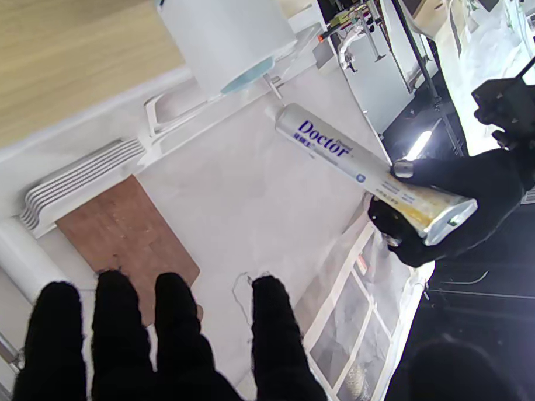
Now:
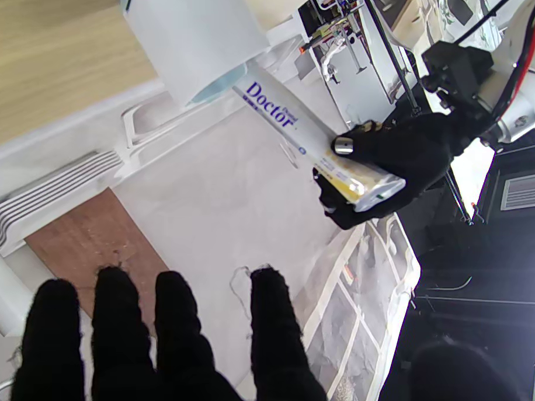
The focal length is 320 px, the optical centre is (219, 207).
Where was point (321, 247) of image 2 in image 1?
[336, 236]
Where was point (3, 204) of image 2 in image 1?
[36, 189]
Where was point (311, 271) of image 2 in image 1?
[325, 259]
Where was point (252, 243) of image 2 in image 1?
[267, 231]
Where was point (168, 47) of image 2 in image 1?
[200, 41]
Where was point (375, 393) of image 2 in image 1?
[385, 379]
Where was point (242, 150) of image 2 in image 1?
[260, 139]
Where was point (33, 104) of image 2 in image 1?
[66, 93]
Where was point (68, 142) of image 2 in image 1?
[94, 131]
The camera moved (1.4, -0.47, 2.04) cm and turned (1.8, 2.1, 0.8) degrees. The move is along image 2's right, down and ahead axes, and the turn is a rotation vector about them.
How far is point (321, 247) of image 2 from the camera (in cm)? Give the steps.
Same point in image 1: (336, 236)
Lens distortion: small
Without the rotation = (336, 236) rotated by (-1.8, -2.1, -0.8) degrees = (324, 244)
Parallax in x = 324 − 321 = 3 px, too small to triangulate
Estimated depth ≈ 95.2 cm
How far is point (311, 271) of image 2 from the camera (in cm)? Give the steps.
Same point in image 1: (325, 259)
Lens distortion: small
Without the rotation = (325, 259) rotated by (-1.8, -2.1, -0.8) degrees = (313, 267)
Parallax in y = 267 − 271 = -4 px, too small to triangulate
Estimated depth ≈ 90.8 cm
